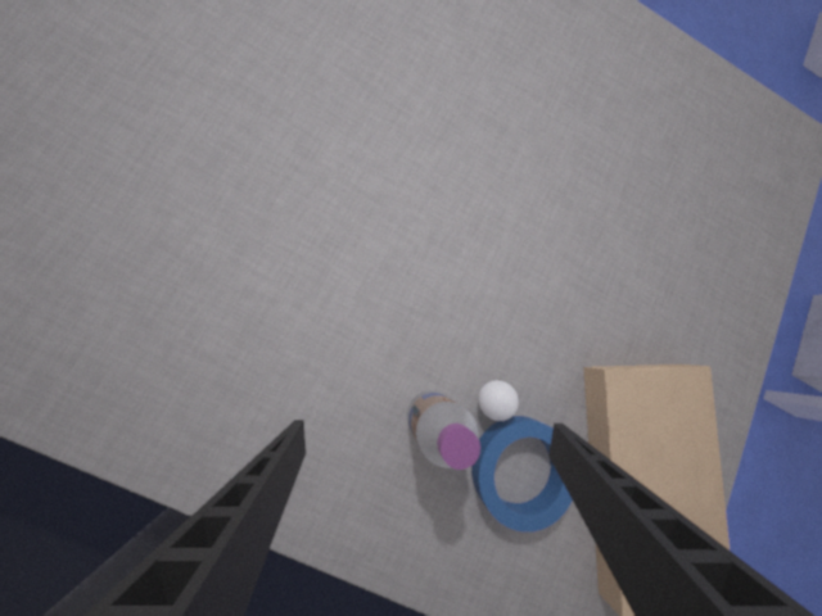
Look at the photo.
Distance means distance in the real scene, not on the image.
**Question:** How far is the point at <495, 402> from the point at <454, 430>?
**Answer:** 93 mm.

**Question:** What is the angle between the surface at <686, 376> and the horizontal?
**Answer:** 0°.

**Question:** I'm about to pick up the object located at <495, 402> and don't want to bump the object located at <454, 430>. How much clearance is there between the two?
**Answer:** 24 mm.

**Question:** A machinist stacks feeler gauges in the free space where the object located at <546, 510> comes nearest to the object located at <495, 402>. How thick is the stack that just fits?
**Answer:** 7 mm.

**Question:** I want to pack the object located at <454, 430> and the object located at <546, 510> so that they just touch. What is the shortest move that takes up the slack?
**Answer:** 34 mm.

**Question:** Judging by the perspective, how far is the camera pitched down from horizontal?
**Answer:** 79°.

